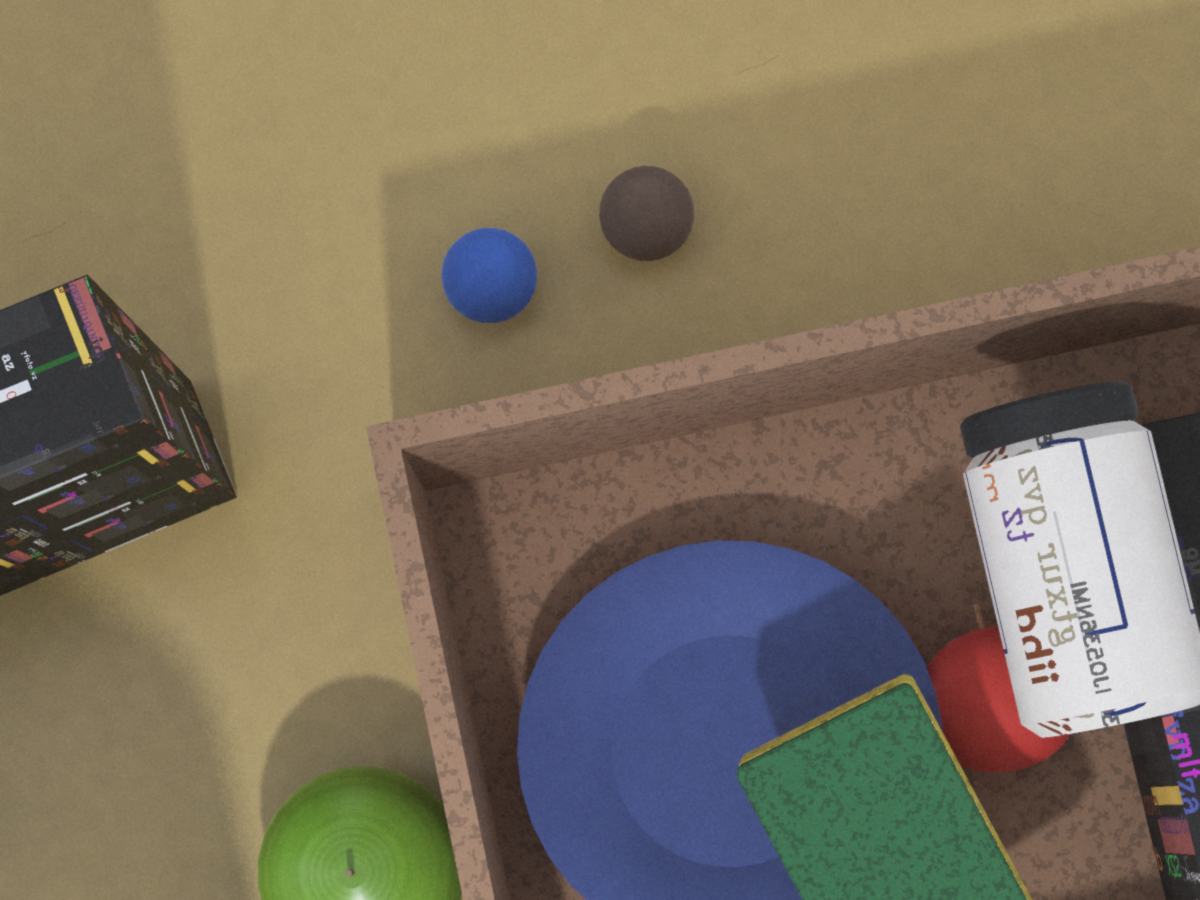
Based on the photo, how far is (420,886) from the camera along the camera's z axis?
0.902 meters

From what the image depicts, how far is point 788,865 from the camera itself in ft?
2.879

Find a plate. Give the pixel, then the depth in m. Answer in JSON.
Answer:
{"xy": [688, 711], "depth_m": 0.948}

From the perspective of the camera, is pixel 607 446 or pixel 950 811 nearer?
pixel 950 811

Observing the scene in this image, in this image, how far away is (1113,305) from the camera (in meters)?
0.906

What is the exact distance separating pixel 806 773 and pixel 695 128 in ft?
0.972

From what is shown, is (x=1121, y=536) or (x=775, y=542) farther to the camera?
(x=775, y=542)

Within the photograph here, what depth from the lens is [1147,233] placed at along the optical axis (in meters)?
1.009

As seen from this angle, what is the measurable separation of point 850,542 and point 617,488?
0.327ft

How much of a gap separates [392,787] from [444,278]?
8.32 inches

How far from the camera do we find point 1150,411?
3.261 ft

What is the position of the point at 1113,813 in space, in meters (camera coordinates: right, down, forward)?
(0.210, 0.149, 0.969)

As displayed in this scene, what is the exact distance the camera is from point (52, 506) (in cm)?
86.6

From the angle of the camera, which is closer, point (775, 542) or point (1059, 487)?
point (1059, 487)

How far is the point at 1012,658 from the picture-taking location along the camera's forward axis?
34.44 inches

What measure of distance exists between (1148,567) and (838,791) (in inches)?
5.48

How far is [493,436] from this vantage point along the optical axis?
89.3cm

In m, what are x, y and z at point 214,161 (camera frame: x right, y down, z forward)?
(-0.165, -0.124, 1.016)
